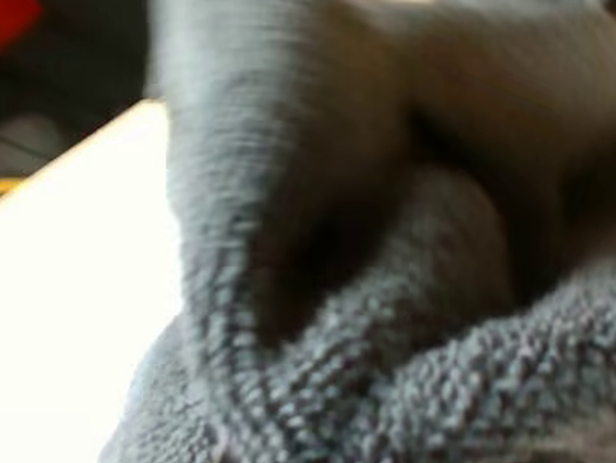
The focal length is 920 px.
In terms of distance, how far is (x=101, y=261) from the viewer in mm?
508

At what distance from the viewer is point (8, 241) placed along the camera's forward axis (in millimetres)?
581

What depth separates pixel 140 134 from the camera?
0.526 meters

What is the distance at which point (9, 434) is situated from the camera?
503 millimetres

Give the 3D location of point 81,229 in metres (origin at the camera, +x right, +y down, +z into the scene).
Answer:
(-0.132, -0.001, 0.534)

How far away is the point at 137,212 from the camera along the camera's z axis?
50.4 cm

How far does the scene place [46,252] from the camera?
551 mm

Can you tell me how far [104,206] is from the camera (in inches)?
20.80

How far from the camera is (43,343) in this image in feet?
1.685

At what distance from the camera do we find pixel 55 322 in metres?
0.515
